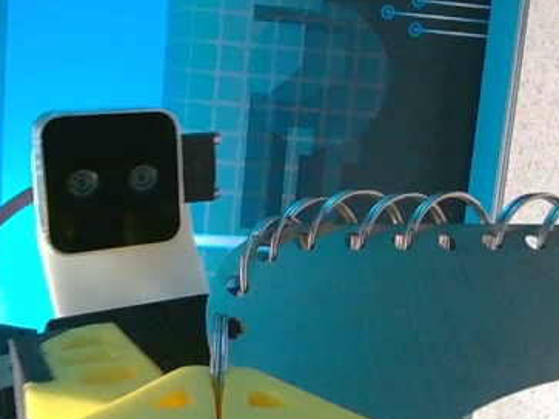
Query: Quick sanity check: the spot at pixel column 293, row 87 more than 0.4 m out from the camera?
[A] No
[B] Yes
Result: B
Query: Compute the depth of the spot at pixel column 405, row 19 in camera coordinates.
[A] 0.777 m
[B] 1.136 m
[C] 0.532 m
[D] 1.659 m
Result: A
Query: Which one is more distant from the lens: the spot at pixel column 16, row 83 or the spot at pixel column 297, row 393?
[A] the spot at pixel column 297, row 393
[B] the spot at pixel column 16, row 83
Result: B
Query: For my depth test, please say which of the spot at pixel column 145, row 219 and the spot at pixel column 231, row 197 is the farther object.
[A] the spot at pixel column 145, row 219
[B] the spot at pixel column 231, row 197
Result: B
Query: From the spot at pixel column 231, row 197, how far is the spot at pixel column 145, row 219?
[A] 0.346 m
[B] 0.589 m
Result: B
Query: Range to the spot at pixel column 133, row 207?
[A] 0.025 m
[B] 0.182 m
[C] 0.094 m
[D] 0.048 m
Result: B
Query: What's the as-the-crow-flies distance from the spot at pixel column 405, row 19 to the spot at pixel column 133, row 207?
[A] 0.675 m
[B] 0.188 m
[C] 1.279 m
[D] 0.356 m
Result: A
